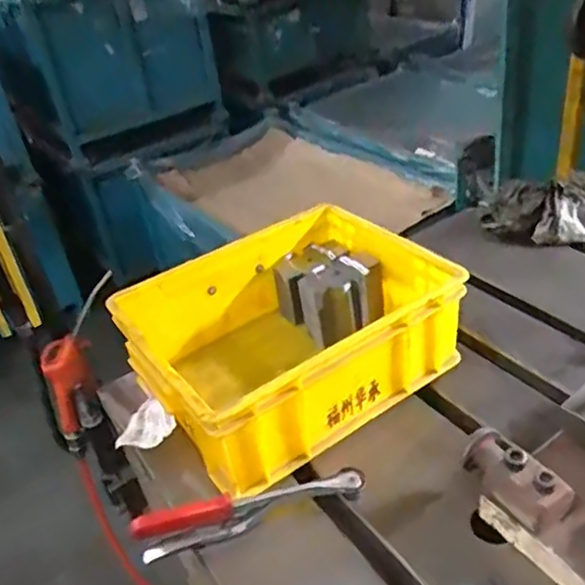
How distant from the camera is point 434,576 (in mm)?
559

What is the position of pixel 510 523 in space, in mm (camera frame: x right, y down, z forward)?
(192, 203, 544)

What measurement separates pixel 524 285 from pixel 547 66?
44.10 inches

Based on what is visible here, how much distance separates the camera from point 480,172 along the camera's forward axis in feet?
6.955

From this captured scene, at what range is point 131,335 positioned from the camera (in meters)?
0.678

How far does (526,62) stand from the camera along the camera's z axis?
172.5 cm

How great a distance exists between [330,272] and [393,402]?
0.633ft

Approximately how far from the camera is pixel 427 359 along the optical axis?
0.728 metres

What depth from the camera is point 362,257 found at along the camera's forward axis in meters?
0.856

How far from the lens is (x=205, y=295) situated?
32.43 inches

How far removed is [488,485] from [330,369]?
18.1 cm

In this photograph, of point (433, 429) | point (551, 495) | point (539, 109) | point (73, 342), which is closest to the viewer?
point (551, 495)

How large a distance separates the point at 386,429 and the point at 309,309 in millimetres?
216

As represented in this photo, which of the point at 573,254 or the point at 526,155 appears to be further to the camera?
the point at 526,155

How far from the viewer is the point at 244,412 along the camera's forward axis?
567 mm

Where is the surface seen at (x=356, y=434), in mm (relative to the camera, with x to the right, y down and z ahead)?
(70, 157, 683)

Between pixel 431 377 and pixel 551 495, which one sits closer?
pixel 551 495

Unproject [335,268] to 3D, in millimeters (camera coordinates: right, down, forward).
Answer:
(56, -32, 811)

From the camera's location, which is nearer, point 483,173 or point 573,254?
point 573,254

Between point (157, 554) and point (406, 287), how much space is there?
47.9 cm

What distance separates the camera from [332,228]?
906 millimetres

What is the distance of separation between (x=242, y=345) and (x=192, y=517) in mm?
318

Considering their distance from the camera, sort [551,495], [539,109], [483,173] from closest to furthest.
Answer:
[551,495] → [539,109] → [483,173]
